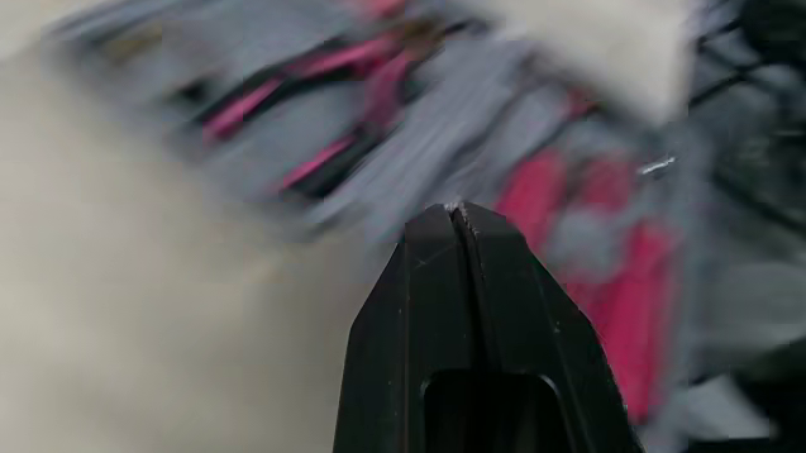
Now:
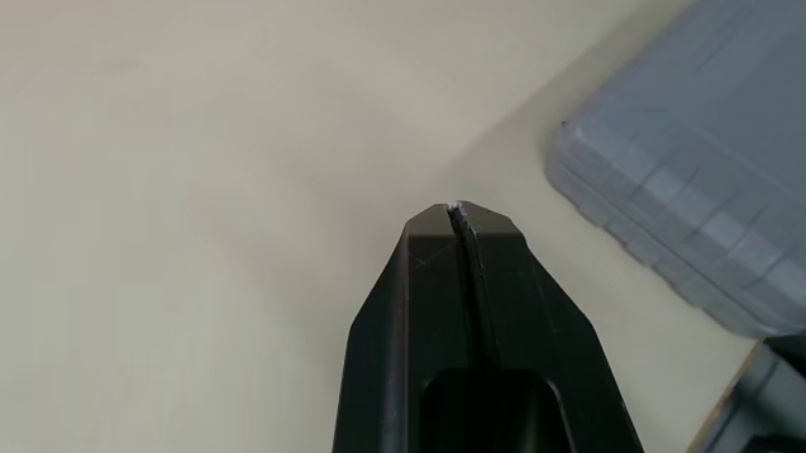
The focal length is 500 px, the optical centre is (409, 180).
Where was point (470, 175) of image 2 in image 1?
[244, 300]
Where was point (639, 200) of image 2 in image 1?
hidden
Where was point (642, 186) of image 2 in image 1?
hidden
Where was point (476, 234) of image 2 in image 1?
on the gripper
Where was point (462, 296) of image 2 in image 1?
on the gripper
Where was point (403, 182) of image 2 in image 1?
[128, 336]
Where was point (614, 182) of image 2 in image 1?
hidden
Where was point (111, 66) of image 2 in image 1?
out of view
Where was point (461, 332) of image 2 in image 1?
on the gripper
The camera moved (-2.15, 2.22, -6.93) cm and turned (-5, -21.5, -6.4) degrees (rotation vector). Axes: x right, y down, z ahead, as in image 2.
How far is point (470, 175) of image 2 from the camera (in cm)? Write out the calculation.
Same point in image 1: (244, 300)
Lens distortion: small
Without the rotation = (244, 300) rotated by (5, 21.5, 6.4) degrees = (429, 242)
Shift in y = 242 - 175 = 67 px
Pixels from centre = 242 - 180 = 62 px
Depth = (focal length · move down - pixels from centre · move ahead) / shift = (500 · 2.22 - 62 · (-6.93)) / 67 = (1110 - (-429.66)) / 67 = 1539.66 / 67 = 23.0 cm
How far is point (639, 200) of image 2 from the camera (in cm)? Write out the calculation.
Same point in image 1: hidden, so can't triangulate
Depth by eye ≈ 19.6 cm
